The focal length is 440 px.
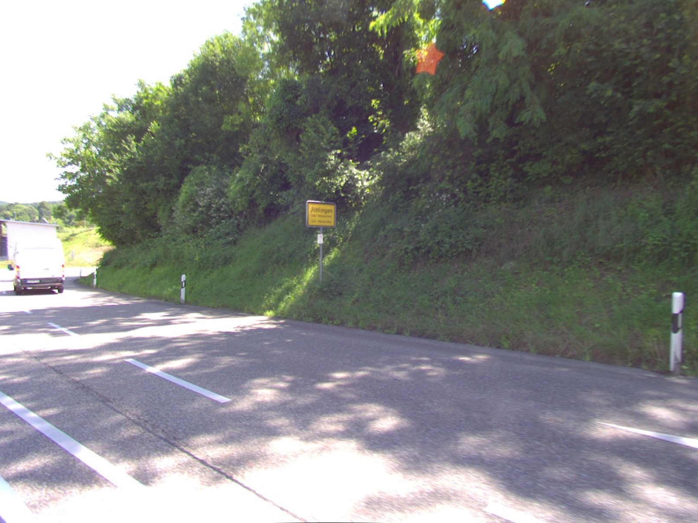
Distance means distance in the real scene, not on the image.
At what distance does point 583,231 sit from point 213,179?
18.6m

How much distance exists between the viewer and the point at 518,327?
25.3ft

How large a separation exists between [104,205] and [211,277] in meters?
27.9

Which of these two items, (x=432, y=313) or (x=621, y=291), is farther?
(x=432, y=313)

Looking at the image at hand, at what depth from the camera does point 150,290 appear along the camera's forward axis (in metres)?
19.9

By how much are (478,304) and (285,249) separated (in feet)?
25.2

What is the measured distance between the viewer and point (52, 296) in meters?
19.6

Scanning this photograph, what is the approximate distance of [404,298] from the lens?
1001cm

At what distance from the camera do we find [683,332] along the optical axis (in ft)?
18.2

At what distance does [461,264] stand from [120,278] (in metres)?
22.0

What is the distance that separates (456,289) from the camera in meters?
9.35

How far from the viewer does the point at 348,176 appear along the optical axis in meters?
14.4

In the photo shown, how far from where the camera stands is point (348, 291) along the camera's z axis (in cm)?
1147

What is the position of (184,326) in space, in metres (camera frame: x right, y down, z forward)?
(-3.82, 1.46, 9.94)

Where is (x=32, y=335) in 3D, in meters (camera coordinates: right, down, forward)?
(-6.60, 1.50, 8.83)

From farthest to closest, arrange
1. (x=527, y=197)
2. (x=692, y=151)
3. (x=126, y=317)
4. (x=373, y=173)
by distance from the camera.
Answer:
1. (x=373, y=173)
2. (x=126, y=317)
3. (x=527, y=197)
4. (x=692, y=151)

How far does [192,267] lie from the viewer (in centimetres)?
1963

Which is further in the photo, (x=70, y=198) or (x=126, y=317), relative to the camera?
(x=70, y=198)

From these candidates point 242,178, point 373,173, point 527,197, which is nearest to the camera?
point 527,197

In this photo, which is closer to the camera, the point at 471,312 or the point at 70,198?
the point at 471,312

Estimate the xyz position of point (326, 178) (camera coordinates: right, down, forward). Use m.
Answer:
(-0.74, -2.62, 13.99)

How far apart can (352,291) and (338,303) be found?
1.60 feet

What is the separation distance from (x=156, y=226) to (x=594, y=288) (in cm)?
2770
